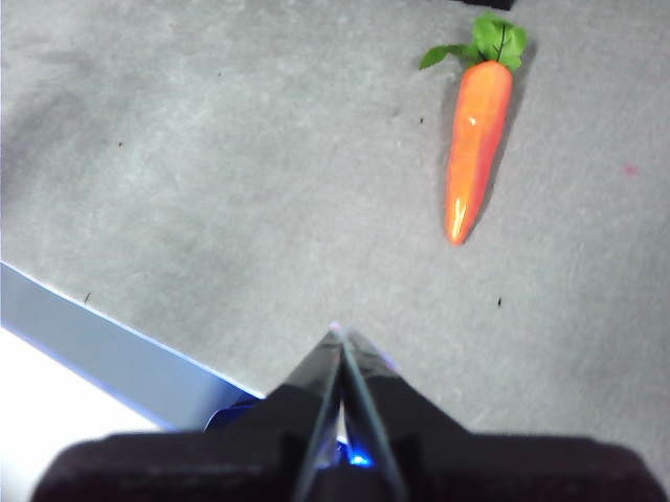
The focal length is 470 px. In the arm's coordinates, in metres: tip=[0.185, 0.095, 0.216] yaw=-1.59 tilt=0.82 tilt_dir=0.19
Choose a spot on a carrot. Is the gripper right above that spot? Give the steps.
Carrot: at (494, 52)
Where the gripper would land: (407, 412)
Gap right in the image ~ 0.085 m
Gap up in the image ~ 0.261 m
Image right, in the arm's axes = (cos(yaw), sin(yaw)) = (cos(-1.59), sin(-1.59)) = (-0.019, -1.000)
Image up, in the arm's axes = (-sin(yaw), cos(yaw)) = (1.000, -0.019)
Move = gap right * image right + gap up * image up = 0.085 * (-0.019, -1.000) + 0.261 * (1.000, -0.019) = (0.259, -0.090) m
Target = tip + move = (0.185, 0.095) + (0.259, -0.090) = (0.444, 0.005) m
Distance to move = sqrt(0.259**2 + (-0.090)**2) = 0.274 m
Lined up (within 0.02 m)? 0.274 >= 0.02, so no
